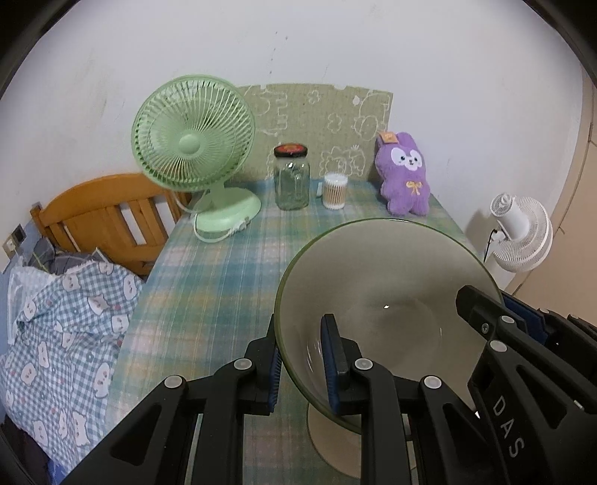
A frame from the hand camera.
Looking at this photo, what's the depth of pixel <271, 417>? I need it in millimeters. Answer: Around 220 mm.
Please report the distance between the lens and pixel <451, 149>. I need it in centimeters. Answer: 52.1 cm or so.
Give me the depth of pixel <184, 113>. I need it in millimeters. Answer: The depth is 253 mm.
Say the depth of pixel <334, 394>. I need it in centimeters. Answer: It's about 6.9 cm away.
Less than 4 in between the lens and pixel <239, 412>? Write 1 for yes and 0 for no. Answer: 1
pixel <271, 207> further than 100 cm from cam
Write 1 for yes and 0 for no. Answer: 0
